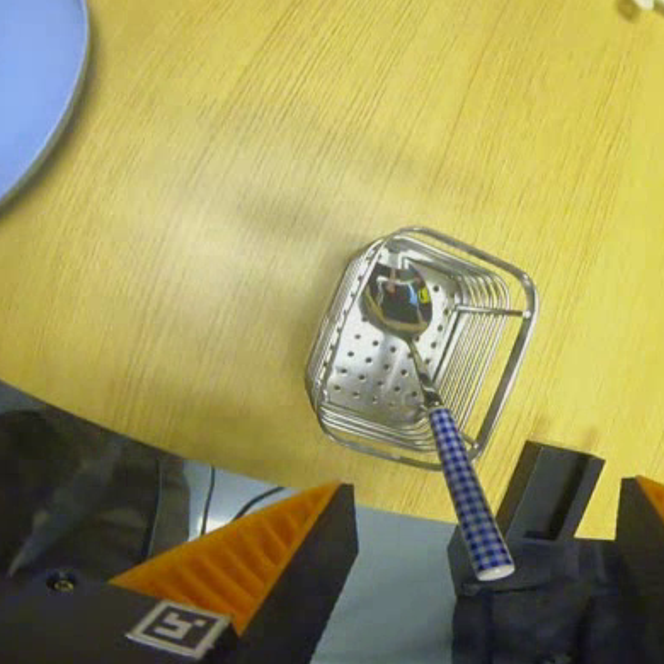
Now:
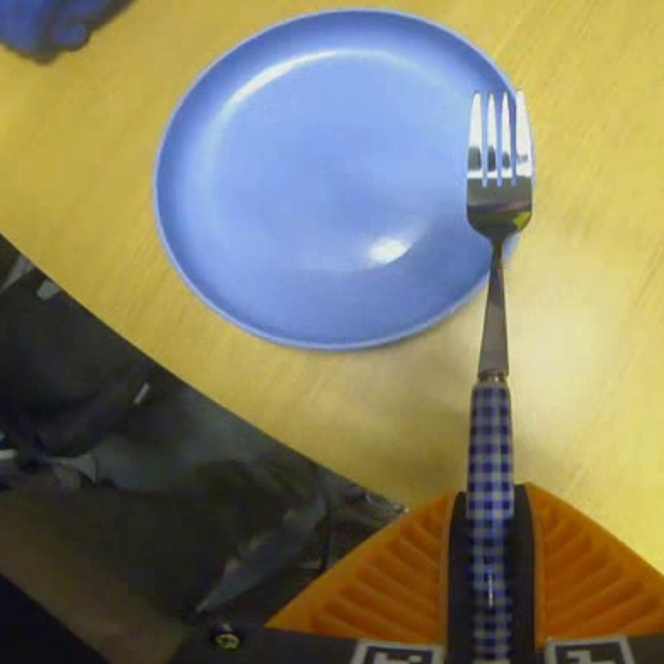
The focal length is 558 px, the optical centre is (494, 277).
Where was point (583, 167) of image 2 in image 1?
[155, 48]
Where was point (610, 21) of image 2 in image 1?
out of view
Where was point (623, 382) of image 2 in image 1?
[190, 251]
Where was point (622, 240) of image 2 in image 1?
[186, 112]
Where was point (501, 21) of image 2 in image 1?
out of view
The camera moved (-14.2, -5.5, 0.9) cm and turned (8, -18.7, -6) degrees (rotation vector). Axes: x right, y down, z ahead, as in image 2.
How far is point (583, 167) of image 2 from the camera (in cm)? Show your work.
In image 1: (155, 48)
Lens distortion: too large to triangulate
Depth ≈ 32.1 cm
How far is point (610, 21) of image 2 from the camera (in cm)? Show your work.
In image 1: out of view, so can't triangulate
Depth ≈ 34.0 cm
